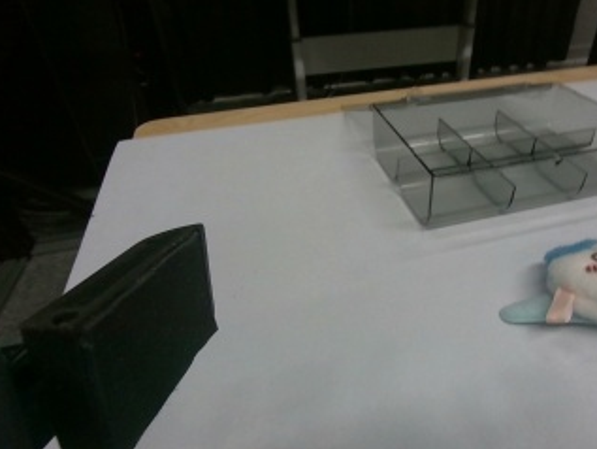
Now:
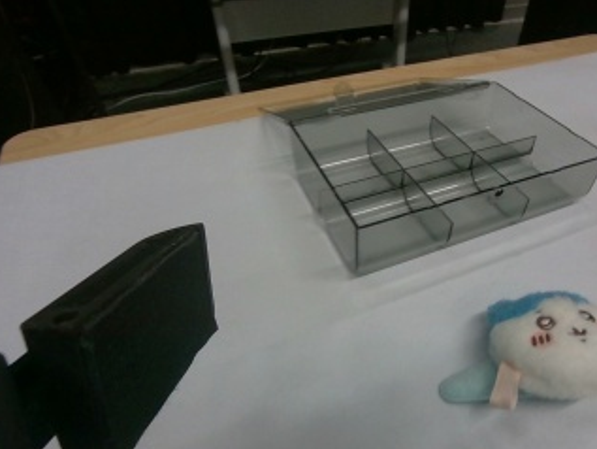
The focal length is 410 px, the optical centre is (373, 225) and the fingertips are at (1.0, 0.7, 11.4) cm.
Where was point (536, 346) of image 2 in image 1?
[590, 272]
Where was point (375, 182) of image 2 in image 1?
[445, 158]
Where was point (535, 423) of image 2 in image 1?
[587, 345]
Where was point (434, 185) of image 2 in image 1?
[497, 162]
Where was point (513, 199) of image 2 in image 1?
[570, 174]
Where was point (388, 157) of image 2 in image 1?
[457, 138]
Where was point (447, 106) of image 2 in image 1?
[512, 104]
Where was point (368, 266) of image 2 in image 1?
[438, 222]
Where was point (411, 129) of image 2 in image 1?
[477, 126]
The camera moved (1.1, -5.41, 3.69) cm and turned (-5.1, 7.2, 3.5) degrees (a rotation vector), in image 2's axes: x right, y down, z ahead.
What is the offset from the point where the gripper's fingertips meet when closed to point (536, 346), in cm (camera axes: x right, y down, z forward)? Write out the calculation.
In image 1: (590, 272)
Lens distortion: small
Corrected for the turn = (590, 272) rotated by (5.1, -7.2, -3.5) degrees = (528, 223)
Disparity in y = 223 - 346 = -123 px
Pixels from centre = 223 - 225 = -2 px
Depth = (focal length · move down - pixels from centre · move ahead) / disparity = (410 · (-5.41) - (-2) · 3.69) / (-123) = (-2218.1 - (-7.38)) / (-123) = -2210.72 / (-123) = 18.0 cm
Right of the camera = (x - centre x) · depth / focal length = (536 - 373) · 18.0 / 410 = 7.2 cm
Down from the camera = (y - centre y) · depth / focal length = (346 - 225) · 18.0 / 410 = 5.3 cm
Offset = (right, down, depth) - fingertips = (7.2, 5.3, 18.0) - (1.0, 0.7, 11.4) = (6.2, 4.6, 6.6) cm
Is that point where the fingertips would close? no
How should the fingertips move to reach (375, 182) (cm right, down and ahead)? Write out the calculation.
In image 1: (445, 158)
Lens distortion: small
Corrected for the turn = (445, 158) rotated by (5.1, -7.2, -3.5) degrees = (388, 118)
Disparity in y = 118 - 182 = -64 px
Pixels from centre = 118 - 225 = -107 px
Depth = (focal length · move down - pixels from centre · move ahead) / disparity = (410 · (-5.41) - (-107) · 3.69) / (-64) = (-2218.1 - (-394.83)) / (-64) = -1823.27 / (-64) = 28.5 cm
Right of the camera = (x - centre x) · depth / focal length = (375 - 373) · 28.5 / 410 = 0.1 cm
Down from the camera = (y - centre y) · depth / focal length = (182 - 225) · 28.5 / 410 = -3.0 cm
Offset = (right, down, depth) - fingertips = (0.1, -3.0, 28.5) - (1.0, 0.7, 11.4) = (-0.9, -3.7, 17.1) cm
Is that point where the fingertips would close? no
